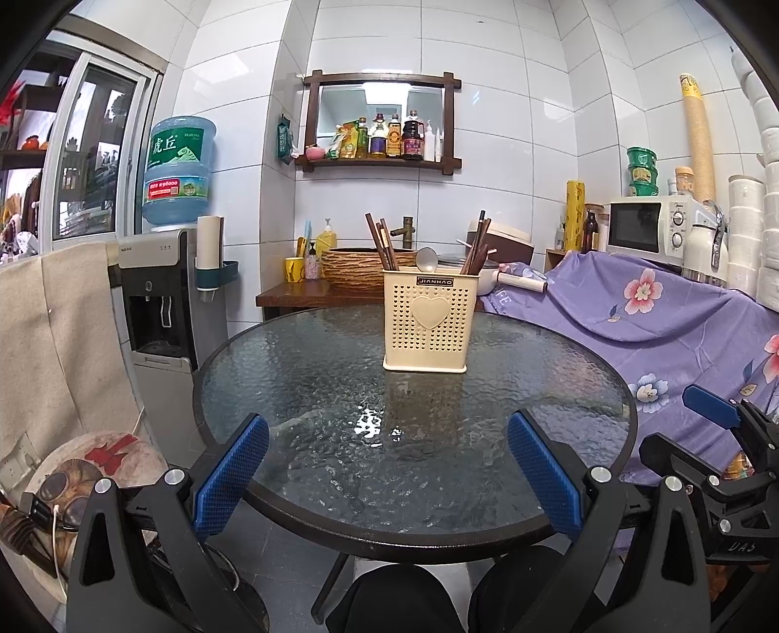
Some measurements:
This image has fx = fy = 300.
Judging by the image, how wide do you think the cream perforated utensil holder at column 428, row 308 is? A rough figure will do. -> About 13 centimetres, judging by the image.
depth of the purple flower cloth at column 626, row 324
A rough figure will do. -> Maybe 71 centimetres.
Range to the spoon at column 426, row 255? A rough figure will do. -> The spoon at column 426, row 255 sits about 45 centimetres away.
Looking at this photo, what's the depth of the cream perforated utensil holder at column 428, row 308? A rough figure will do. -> Close to 44 centimetres.
